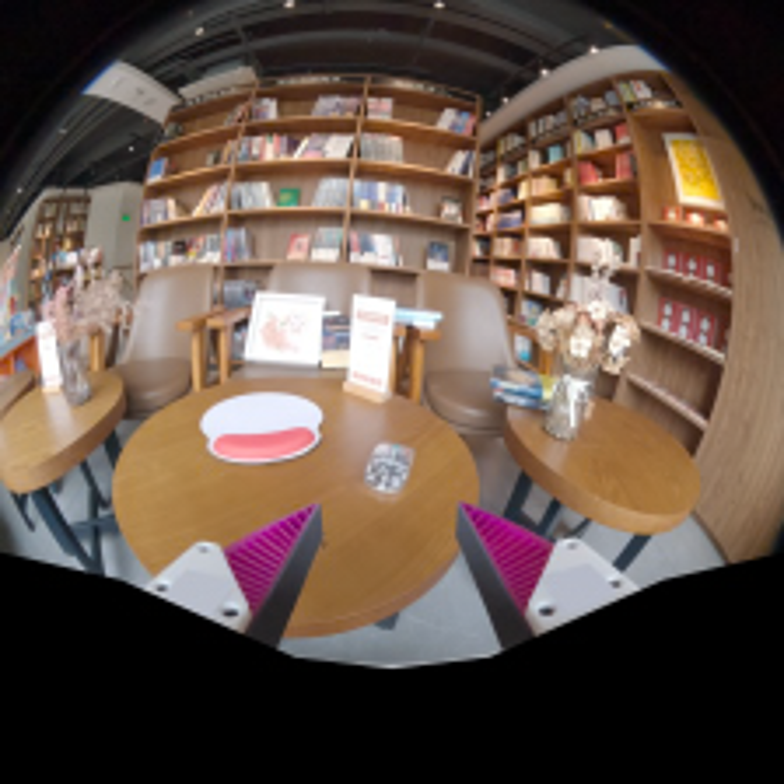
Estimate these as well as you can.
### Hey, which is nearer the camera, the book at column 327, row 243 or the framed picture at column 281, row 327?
the framed picture

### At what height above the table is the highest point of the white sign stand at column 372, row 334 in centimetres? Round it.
20 cm

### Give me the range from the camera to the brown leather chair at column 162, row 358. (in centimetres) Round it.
107 cm

